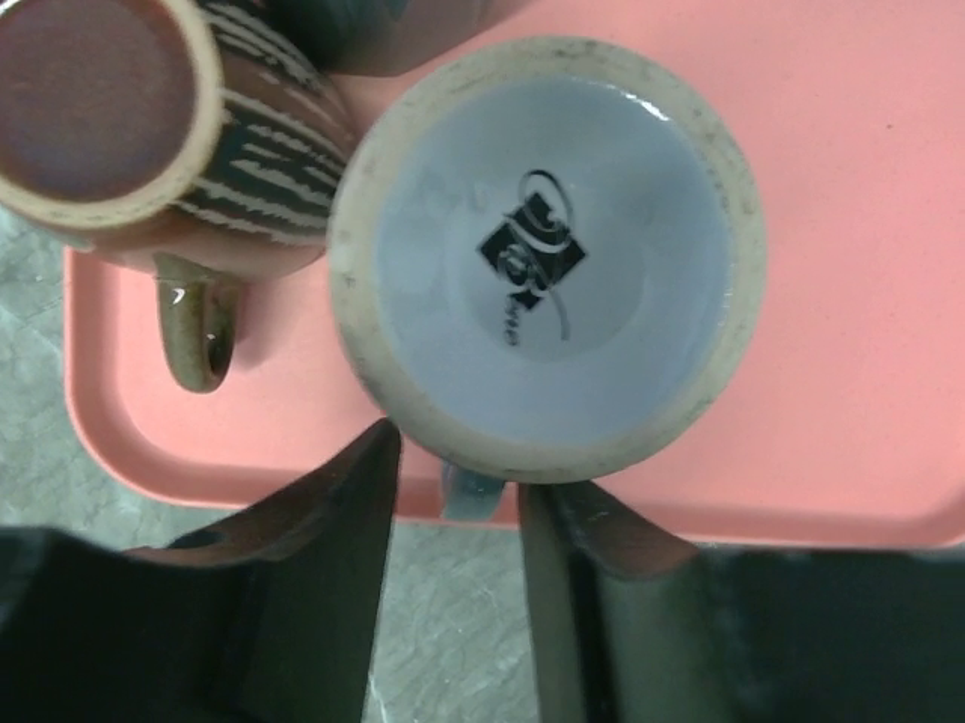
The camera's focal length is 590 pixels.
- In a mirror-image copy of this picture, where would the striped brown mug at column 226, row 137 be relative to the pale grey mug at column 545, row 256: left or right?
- Right
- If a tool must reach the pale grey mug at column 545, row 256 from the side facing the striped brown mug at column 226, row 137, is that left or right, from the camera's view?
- Left
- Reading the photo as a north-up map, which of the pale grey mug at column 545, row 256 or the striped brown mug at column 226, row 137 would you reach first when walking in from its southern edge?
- The pale grey mug
